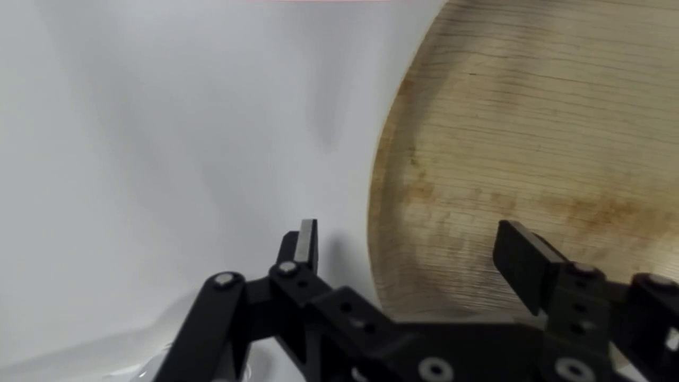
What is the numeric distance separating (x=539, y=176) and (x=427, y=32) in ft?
0.353

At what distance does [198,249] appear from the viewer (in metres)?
0.184

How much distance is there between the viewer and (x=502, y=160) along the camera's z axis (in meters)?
0.204

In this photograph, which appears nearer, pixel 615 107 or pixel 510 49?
pixel 510 49

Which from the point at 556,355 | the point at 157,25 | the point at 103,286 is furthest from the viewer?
the point at 103,286

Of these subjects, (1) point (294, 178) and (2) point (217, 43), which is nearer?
(2) point (217, 43)

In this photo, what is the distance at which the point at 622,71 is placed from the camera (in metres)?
0.203

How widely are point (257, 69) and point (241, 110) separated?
0.020 metres

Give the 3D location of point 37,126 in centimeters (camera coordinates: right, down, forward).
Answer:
(-12.6, -2.8, 15.5)

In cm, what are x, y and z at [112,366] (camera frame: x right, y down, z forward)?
(-11.7, 9.3, 19.2)

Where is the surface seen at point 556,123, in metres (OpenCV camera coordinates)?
(0.125, -0.037, 0.204)

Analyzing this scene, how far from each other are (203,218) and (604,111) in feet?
0.754

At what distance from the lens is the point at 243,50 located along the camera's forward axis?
0.532ft

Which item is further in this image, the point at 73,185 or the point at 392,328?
the point at 73,185

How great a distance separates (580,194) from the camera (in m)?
0.222

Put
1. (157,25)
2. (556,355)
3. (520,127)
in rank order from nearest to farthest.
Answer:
(556,355)
(157,25)
(520,127)

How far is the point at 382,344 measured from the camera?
0.078 metres

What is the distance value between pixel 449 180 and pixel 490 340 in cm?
12.7

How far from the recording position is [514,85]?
19.2 cm

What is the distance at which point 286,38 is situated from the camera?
0.539 feet

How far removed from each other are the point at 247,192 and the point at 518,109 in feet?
0.495

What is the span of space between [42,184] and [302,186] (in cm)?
11.6

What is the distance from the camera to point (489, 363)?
0.077 metres
